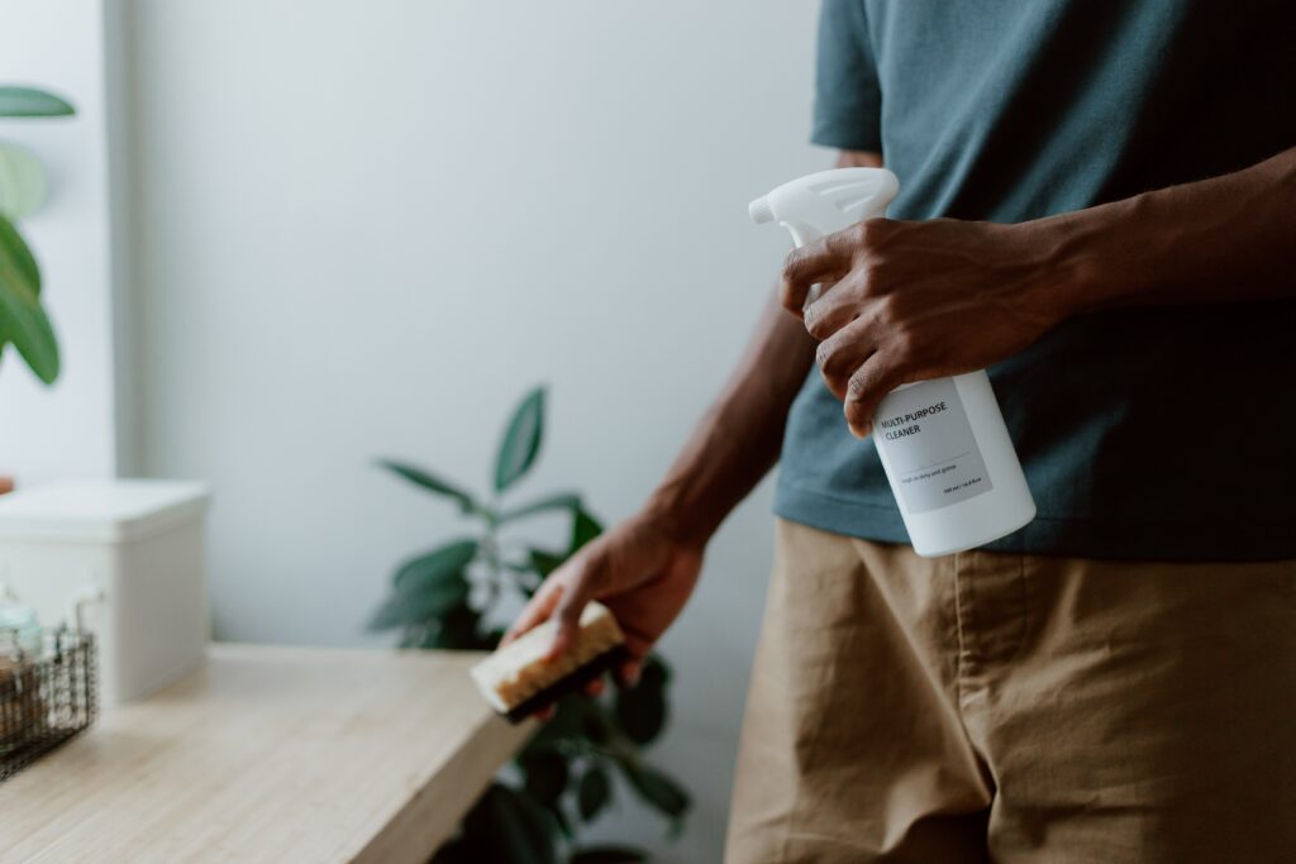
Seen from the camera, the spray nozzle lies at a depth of one thousand one hundred seven millimetres.
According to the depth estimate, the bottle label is one thousand sixty-nine millimetres from the camera.
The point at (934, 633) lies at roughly one thousand one hundred eighty-four millimetres from the camera.
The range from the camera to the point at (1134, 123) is one thousand one hundred four millimetres.
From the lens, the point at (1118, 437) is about one thousand one hundred fifteen millimetres away.
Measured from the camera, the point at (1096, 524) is one thousand one hundred nineteen millimetres away.
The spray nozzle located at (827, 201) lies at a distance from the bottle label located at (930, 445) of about one hundred sixty-four millimetres.
